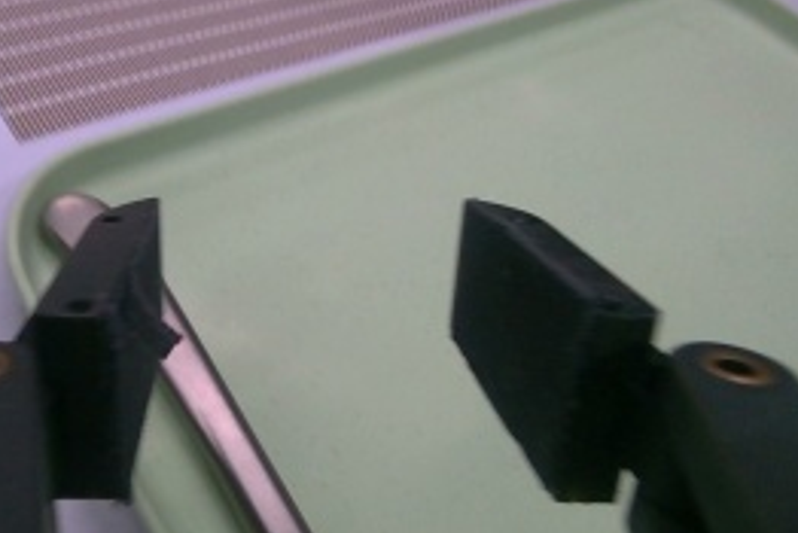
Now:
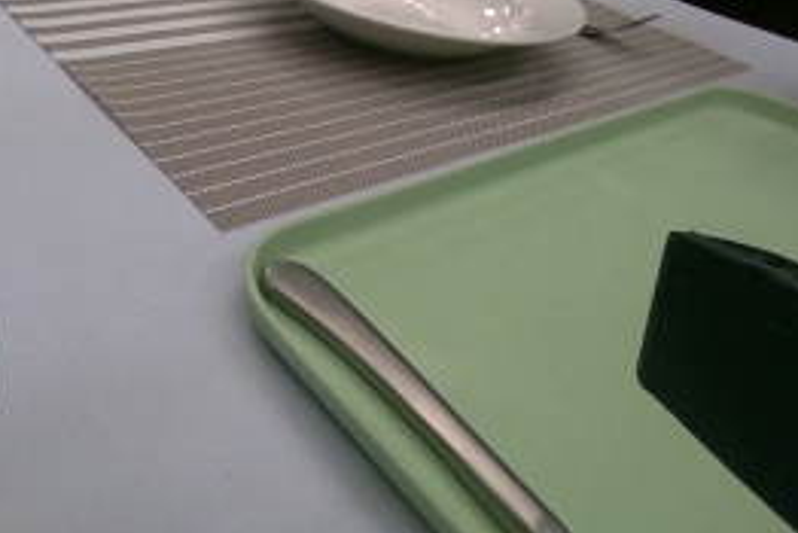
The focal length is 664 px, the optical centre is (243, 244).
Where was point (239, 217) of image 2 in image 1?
[47, 121]
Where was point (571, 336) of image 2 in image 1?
[424, 301]
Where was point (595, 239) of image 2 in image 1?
[491, 166]
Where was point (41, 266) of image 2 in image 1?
out of view
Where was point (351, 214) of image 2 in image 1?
[185, 127]
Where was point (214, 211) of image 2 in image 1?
[16, 112]
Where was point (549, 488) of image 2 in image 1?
[342, 511]
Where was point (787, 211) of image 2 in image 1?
[725, 135]
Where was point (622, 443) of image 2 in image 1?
[448, 447]
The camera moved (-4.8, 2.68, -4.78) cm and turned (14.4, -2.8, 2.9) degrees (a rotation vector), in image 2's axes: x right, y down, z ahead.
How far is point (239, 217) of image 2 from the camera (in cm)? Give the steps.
Match in image 1: (47, 121)
Lens distortion: small
Without the rotation = (47, 121) rotated by (-14.4, 2.8, -2.9) degrees = (83, 299)
Shift in x = 83 - 239 = -156 px
Pixels from centre = 83 - 243 = -160 px
Depth = (focal length * move right - pixels from centre * move ahead) / shift = (664 * (-4.8) - (-160) * (-4.78)) / (-156) = (-3187.2 - 764.8) / (-156) = -3952 / (-156) = 25.3 cm
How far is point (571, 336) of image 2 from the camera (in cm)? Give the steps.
Match in image 1: (424, 301)
Lens distortion: small
Without the rotation = (424, 301) rotated by (-14.4, 2.8, -2.9) degrees = (478, 468)
Shift in y = 468 - 336 = 132 px
Pixels from centre = 468 - 244 = 224 px
Depth = (focal length * move down - pixels from centre * move ahead) / shift = (664 * 2.68 - 224 * (-4.78)) / 132 = (1779.52 - (-1070.72)) / 132 = 2850.24 / 132 = 21.6 cm
